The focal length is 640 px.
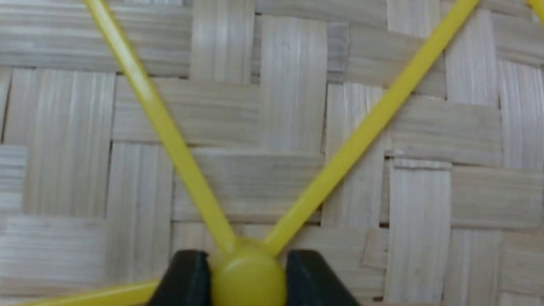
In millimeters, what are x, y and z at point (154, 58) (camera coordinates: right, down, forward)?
(-24, -19, 127)

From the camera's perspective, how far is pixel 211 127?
12.8 centimetres

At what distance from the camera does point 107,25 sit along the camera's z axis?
0.408 ft

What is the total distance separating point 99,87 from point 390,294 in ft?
0.227

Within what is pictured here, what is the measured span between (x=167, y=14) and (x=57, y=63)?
0.078 feet

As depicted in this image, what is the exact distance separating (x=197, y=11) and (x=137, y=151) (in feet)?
0.101

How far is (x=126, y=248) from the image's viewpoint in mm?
123

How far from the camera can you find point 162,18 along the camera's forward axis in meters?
0.127

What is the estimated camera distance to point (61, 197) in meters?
0.121

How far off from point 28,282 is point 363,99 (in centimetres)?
7.6

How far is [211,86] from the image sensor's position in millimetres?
129

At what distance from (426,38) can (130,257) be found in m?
0.077

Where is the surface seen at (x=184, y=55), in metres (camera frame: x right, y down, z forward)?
(-0.018, -0.020, 0.128)

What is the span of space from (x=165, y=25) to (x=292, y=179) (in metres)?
0.040

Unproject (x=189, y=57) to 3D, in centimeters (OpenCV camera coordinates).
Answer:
(-1.6, -1.9, 12.8)

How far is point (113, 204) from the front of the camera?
0.123m

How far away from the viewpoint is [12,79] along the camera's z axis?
12.1cm

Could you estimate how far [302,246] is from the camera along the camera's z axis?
0.129 metres
